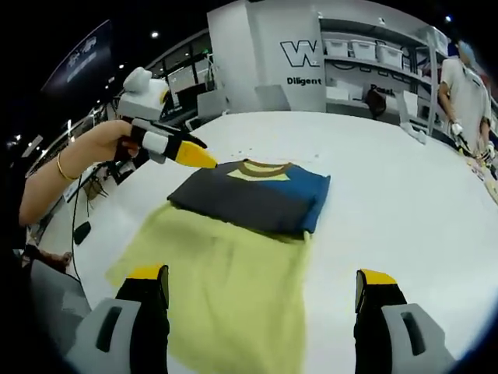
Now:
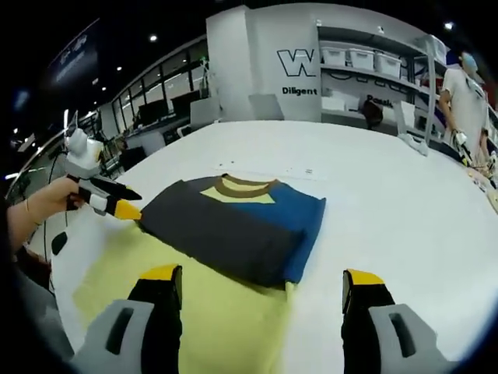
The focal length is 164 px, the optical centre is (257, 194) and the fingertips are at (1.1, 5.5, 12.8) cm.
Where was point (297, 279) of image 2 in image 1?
[312, 229]
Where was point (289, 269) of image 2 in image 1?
[306, 222]
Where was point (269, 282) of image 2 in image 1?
[291, 233]
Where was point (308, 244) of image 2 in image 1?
[318, 207]
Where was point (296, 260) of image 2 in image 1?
[310, 217]
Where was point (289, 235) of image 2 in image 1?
[303, 201]
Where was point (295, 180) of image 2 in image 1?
[305, 163]
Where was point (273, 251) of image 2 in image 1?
[292, 212]
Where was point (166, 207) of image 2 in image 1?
[198, 187]
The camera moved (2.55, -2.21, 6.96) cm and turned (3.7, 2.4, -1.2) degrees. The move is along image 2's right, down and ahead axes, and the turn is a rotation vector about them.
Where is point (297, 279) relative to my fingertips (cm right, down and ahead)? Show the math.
Match in image 1: (312, 229)
Lens distortion: too large to triangulate
Depth ≈ 14.9 cm
Right of the camera ≈ 4.1 cm
Down from the camera ≈ 8.6 cm
Offset = (right, down, depth) − fingertips = (4.1, 8.6, 14.9) − (1.1, 5.5, 12.8) = (3.0, 3.1, 2.1) cm
Is that point where the fingertips would close? no
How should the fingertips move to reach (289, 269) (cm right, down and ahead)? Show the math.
Match in image 1: (306, 222)
Lens distortion: too large to triangulate
Depth ≈ 15.7 cm
Right of the camera ≈ 3.3 cm
Down from the camera ≈ 7.8 cm
Offset = (right, down, depth) − fingertips = (3.3, 7.8, 15.7) − (1.1, 5.5, 12.8) = (2.2, 2.3, 2.9) cm
Is that point where the fingertips would close? no
